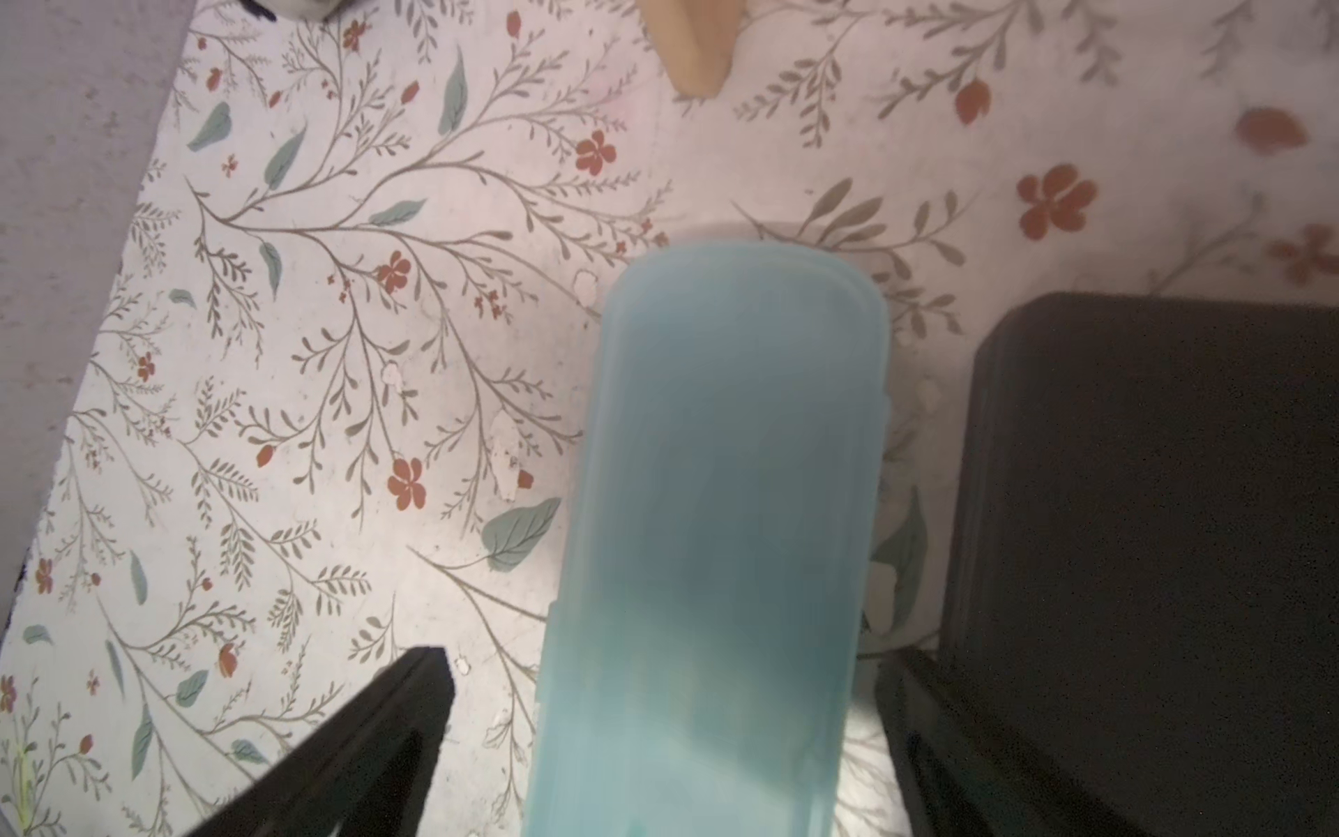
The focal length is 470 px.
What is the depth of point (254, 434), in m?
0.201
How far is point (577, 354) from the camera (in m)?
0.151
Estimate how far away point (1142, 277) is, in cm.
10.4
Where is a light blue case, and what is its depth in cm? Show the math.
Location: (704, 617)
Opposite edges: (571, 528), (866, 569)
Size in pixels = √((866 - 571)² + (569 - 528)²) = 298 px
True size ≈ 8.3 cm
Distance from the camera = focal length · true size / size in pixels = 470 · 8.3 / 298 = 13.1 cm
